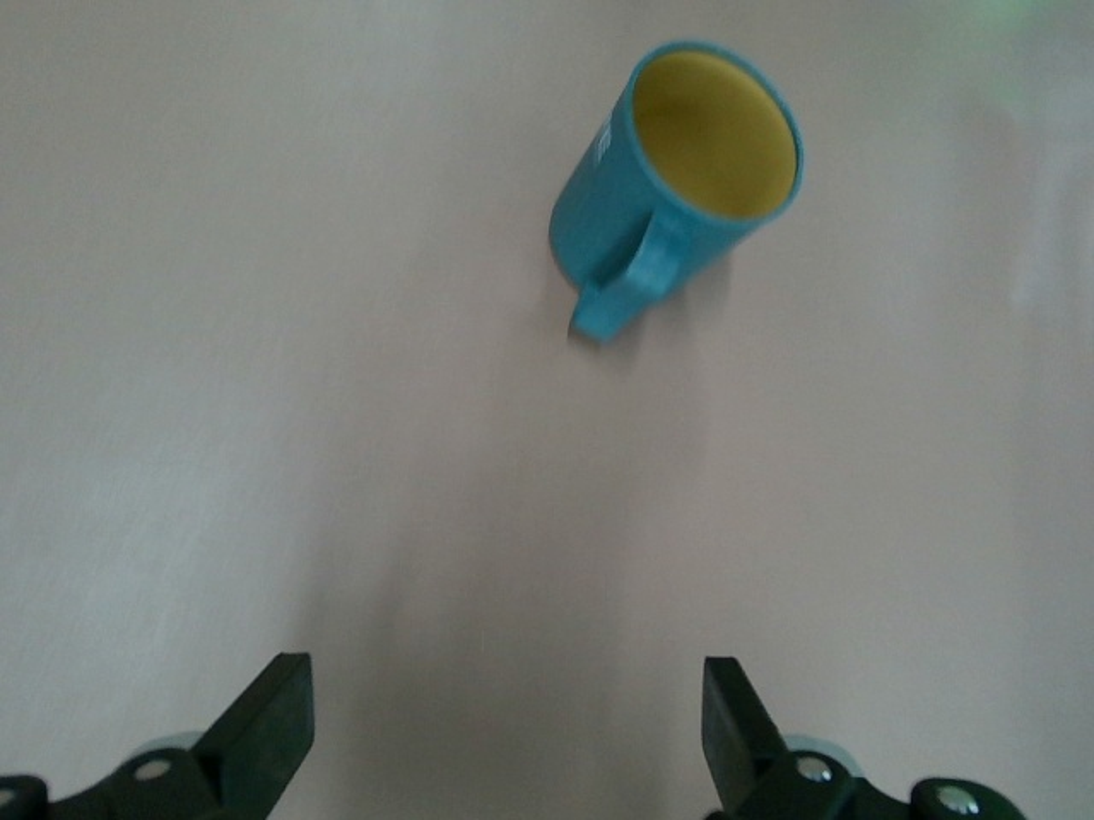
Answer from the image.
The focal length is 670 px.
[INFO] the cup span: 11.5 cm
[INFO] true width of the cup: 6.9 cm
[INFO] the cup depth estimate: 30.1 cm
